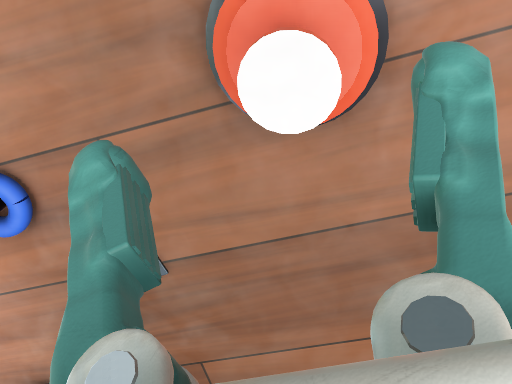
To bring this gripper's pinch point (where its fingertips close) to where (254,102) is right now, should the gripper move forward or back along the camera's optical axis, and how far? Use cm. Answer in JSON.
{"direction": "forward", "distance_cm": 7.8}

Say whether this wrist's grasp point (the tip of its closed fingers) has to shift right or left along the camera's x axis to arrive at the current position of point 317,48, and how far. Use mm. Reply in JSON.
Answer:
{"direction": "right", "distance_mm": 22}

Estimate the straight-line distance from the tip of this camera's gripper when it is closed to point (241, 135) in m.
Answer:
0.223

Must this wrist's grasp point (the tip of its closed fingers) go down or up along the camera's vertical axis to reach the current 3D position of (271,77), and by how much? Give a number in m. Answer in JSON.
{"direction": "up", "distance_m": 0.031}

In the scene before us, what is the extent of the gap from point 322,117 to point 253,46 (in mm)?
42

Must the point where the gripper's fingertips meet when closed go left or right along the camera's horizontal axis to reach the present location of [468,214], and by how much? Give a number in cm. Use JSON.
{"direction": "right", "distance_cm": 3.2}

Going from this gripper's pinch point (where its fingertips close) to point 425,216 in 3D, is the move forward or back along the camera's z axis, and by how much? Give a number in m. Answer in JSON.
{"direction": "back", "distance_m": 0.032}

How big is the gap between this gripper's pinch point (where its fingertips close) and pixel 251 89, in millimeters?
80

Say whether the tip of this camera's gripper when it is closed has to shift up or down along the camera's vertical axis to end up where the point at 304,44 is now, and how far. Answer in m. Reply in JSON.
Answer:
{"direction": "up", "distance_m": 0.043}

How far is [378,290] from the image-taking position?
1.291 ft

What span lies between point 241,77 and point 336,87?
0.040 metres

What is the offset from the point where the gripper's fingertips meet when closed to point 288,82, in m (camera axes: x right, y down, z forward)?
(0.011, -0.029, 0.072)

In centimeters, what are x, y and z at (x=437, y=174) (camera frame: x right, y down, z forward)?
(3.2, -0.3, 8.2)

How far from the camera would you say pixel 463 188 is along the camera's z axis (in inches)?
3.11

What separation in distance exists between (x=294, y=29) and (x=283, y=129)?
0.137ft

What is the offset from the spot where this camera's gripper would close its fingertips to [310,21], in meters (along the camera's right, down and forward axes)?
(0.027, -0.075, 0.128)

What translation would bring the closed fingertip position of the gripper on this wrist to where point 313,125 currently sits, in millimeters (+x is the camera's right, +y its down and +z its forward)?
(22, -12, 80)

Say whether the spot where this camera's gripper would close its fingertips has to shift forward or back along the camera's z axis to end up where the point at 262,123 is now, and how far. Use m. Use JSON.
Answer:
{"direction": "forward", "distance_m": 0.081}

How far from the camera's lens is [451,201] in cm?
7.9

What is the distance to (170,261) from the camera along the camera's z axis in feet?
1.318
